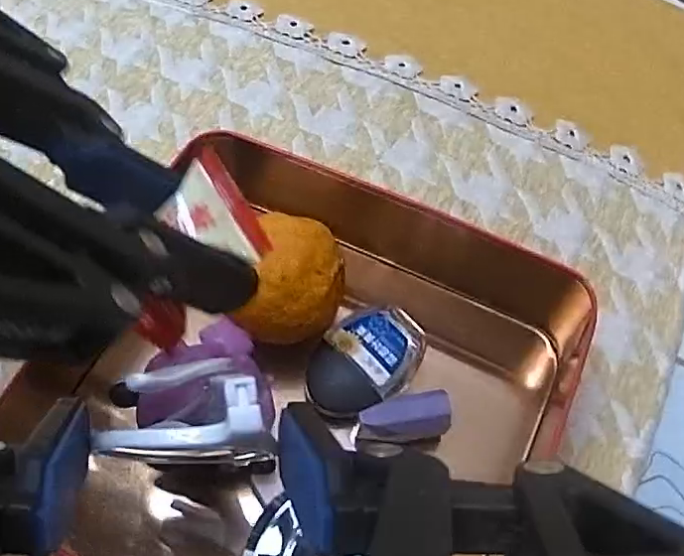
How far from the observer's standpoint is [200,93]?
40.6cm

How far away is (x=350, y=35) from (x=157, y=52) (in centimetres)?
11.8

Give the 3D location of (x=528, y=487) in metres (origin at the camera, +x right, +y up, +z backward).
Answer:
(0.025, -0.027, -0.093)

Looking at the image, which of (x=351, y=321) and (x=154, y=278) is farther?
(x=351, y=321)

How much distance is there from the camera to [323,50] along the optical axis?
0.427 metres

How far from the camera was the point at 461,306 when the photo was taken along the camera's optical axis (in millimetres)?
335

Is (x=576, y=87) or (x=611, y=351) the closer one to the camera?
(x=611, y=351)

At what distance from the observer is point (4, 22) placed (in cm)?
18.0

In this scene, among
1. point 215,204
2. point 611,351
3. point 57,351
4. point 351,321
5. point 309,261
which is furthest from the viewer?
point 611,351

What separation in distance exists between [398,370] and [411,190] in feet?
0.374

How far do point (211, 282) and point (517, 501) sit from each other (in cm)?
11.3

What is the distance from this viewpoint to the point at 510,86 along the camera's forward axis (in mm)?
420

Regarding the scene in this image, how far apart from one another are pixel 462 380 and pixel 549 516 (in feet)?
0.787

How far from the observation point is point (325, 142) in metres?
0.393

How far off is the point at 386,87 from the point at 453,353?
0.167 metres

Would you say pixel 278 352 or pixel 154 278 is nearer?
pixel 154 278

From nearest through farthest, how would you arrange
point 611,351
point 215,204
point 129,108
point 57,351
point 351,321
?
point 57,351 → point 215,204 → point 351,321 → point 611,351 → point 129,108

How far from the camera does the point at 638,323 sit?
13.69 inches

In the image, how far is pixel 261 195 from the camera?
1.103 feet

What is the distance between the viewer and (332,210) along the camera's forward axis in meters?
0.325

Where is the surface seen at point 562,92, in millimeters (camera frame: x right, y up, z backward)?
(136, 108, -422)

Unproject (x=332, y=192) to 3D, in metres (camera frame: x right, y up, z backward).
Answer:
(-0.004, 0.036, -0.314)

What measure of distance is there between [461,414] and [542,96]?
20.4cm
